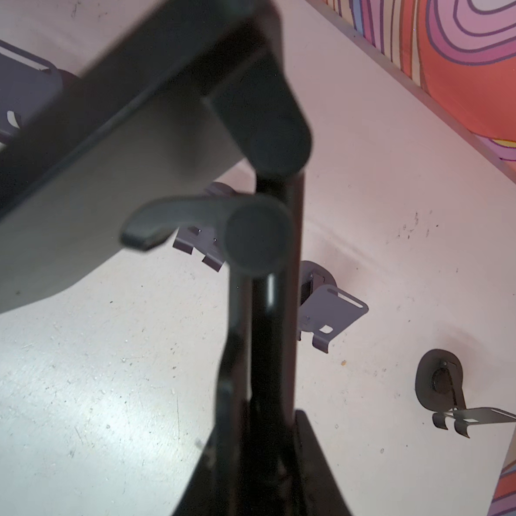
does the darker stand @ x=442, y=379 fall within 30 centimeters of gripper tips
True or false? false
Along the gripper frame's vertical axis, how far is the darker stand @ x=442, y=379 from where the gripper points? down 24.3 centimeters
